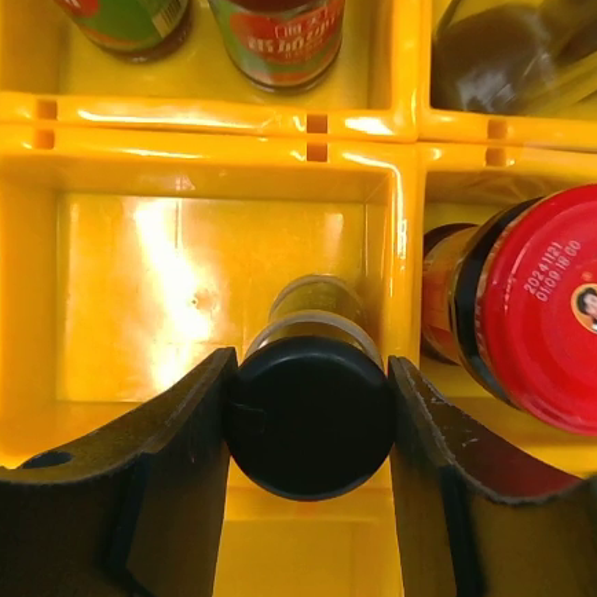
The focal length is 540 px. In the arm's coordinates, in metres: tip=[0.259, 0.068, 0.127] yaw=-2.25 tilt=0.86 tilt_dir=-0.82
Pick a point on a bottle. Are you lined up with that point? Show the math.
Bottle: at (279, 15)
Going straight down, the gripper lands at: (316, 365)
Error right in the image ≈ -0.010 m
Error up in the image ≈ 0.111 m
Image right, in the arm's axes = (cos(yaw), sin(yaw)) = (cos(-2.25), sin(-2.25)) = (-0.628, -0.778)
Image up, in the arm's axes = (-sin(yaw), cos(yaw)) = (0.778, -0.628)
Move = error right * image right + error up * image up = -0.010 * (-0.628, -0.778) + 0.111 * (0.778, -0.628) = (0.093, -0.062) m
Goal = tip + move = (0.259, 0.068) + (0.093, -0.062) = (0.352, 0.006) m
Distance to move = sqrt(0.093^2 + (-0.062)^2) = 0.112 m
Lined up (within 0.02 m)? 0.112 >= 0.02, so no
